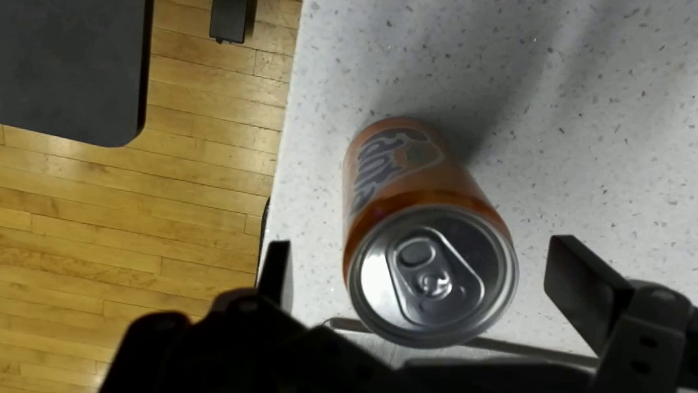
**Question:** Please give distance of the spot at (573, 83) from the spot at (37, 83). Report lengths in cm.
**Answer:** about 30.6 centimeters

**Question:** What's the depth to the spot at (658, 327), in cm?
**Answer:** about 9.9 centimeters

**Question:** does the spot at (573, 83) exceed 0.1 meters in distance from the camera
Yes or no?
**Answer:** yes

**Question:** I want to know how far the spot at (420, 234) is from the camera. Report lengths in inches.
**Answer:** about 6.2 inches

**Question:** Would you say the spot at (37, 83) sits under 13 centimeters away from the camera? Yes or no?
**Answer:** no

